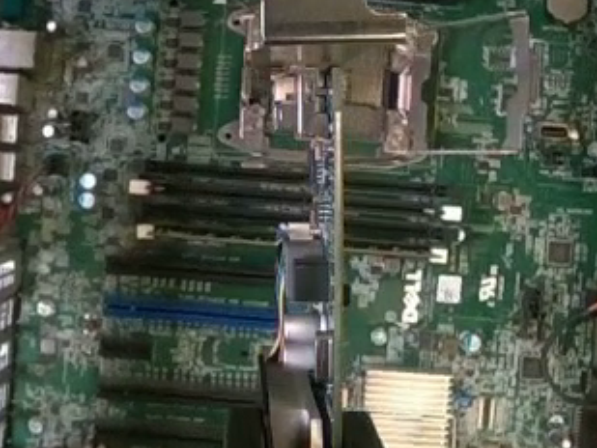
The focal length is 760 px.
Q1. Range to the spot at pixel (230, 205), in inches?
A1. Around 15 inches.

Q2. Estimate the distance between the camera and the motherboard at (495, 250). Give it in inches.
A2. 15 inches from the camera.

Q3. Find the depth of the spot at pixel (503, 157). Give it in inches.
A3. Approximately 15 inches.

Q4. Less than 30 inches from the camera: is that where the spot at pixel (576, 103) is? Answer yes or no.
A4. yes

Q5. In this picture, how far from the camera is the spot at pixel (371, 365), in inches?
A5. Roughly 15 inches.

